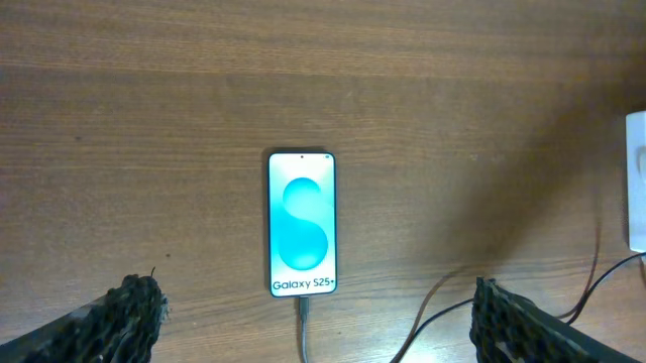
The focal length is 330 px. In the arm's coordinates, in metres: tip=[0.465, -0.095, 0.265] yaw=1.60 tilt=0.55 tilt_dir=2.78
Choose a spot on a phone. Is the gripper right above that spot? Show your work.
Phone: at (301, 171)
Spot straight below the gripper: (265, 224)
Offset right in the image ≈ 0.037 m
Offset up in the image ≈ 0.058 m
Image right, in the arm's axes = (cos(yaw), sin(yaw)) = (cos(1.60), sin(1.60)) = (-0.029, 1.000)
Image up, in the arm's axes = (-sin(yaw), cos(yaw)) = (-1.000, -0.029)
Move = offset right × image right + offset up × image up = 0.037 × (-0.029, 1.000) + 0.058 × (-1.000, -0.029) = (-0.059, 0.035) m
Target = tip + move = (0.465, -0.095) + (-0.059, 0.035) = (0.406, -0.060) m
Length of the move = √((-0.059)² + 0.035²) = 0.069 m
Lined up (within 0.02 m)? 0.069 ≥ 0.02, so no
